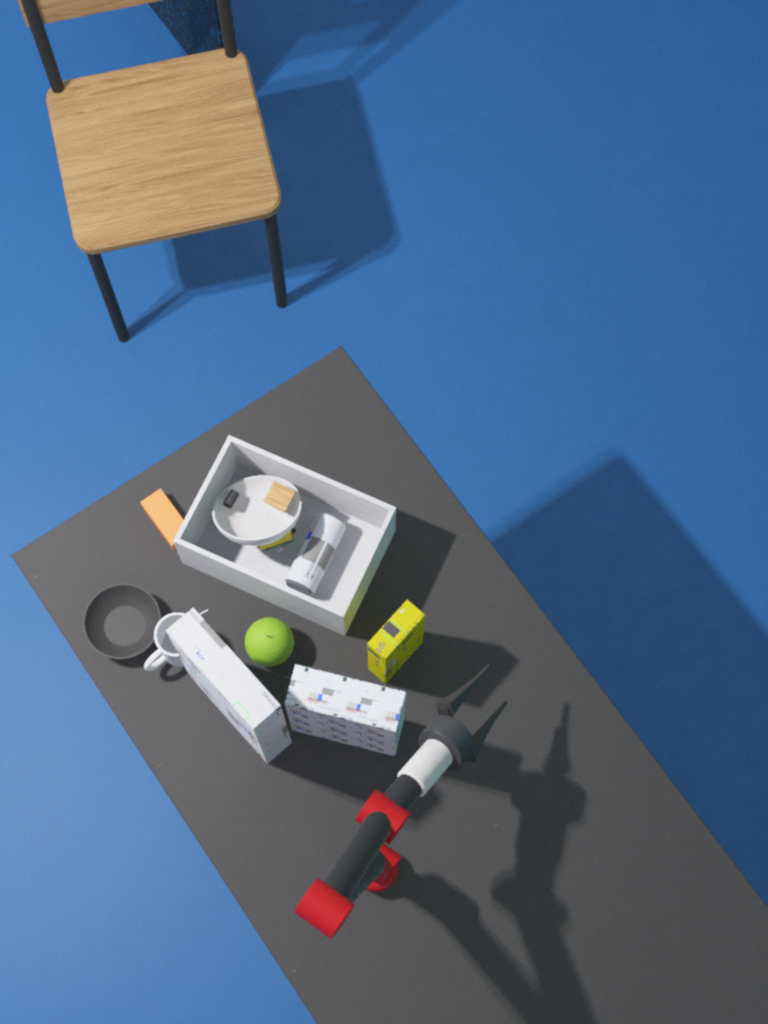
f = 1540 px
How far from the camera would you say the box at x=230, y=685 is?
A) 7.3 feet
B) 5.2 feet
A
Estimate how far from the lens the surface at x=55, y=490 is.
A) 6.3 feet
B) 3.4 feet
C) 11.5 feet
C
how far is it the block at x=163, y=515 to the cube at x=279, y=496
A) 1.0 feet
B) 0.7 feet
B
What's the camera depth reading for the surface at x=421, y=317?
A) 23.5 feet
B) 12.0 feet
B
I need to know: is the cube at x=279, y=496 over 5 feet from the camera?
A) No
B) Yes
B
